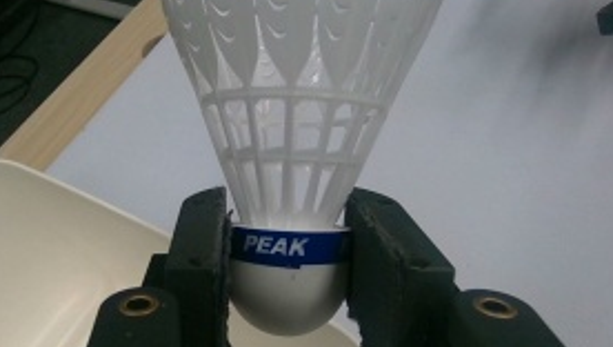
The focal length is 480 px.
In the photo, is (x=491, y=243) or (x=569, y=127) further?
(x=569, y=127)

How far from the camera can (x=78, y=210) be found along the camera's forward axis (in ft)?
0.826

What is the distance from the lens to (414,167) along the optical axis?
414mm

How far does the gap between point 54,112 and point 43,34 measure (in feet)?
4.930

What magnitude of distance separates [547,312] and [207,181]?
10.85 inches

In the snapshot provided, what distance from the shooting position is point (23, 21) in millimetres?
1817

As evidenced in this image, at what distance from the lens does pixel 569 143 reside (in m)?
0.416

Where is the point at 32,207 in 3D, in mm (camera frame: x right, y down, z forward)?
(-169, 21, 278)

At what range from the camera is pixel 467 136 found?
0.430 meters

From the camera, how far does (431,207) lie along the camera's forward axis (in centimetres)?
39.1

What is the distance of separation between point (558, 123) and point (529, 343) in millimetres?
411

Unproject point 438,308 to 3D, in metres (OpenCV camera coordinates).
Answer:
(0.020, 0.020, 0.075)

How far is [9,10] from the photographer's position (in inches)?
73.83

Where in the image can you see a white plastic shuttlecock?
(296, 74)

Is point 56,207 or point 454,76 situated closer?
point 56,207

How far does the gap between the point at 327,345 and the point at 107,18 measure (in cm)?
185.9

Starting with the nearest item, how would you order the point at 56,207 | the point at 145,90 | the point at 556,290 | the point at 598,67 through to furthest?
the point at 56,207, the point at 556,290, the point at 598,67, the point at 145,90

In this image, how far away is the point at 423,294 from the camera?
0.074m
